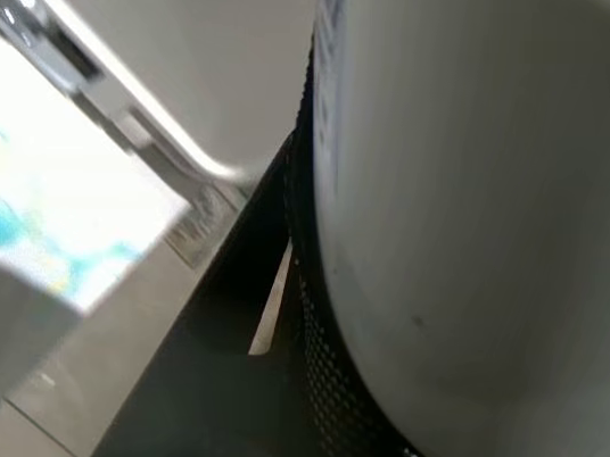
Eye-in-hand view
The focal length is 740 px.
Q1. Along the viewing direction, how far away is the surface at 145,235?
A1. Around 41.5 centimetres.

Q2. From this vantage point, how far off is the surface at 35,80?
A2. The surface at 35,80 sits about 38.7 centimetres away.

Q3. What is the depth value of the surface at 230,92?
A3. The camera is 35.5 centimetres from the surface at 230,92.

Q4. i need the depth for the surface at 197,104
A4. Roughly 36.9 centimetres.

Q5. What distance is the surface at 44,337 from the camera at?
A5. I'd estimate 37.9 centimetres.

